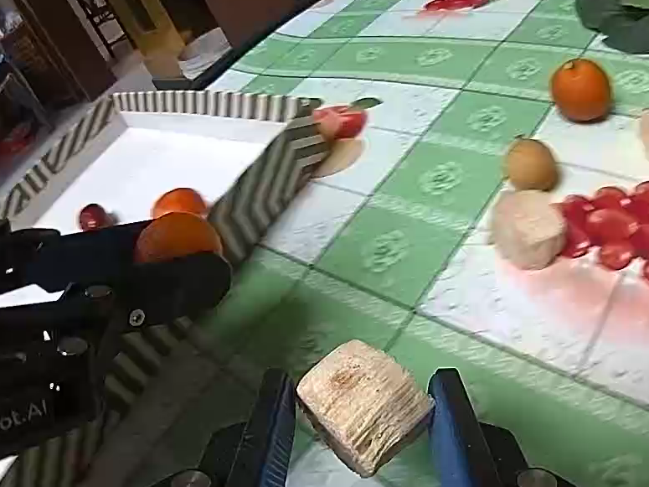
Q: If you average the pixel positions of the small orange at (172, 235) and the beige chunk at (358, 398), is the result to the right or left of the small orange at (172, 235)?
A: right
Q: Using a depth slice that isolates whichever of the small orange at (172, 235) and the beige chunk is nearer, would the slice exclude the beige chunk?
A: no
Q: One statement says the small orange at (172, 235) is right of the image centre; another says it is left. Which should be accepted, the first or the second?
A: the second
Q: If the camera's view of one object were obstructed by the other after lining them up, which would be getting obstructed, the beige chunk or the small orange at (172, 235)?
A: the small orange
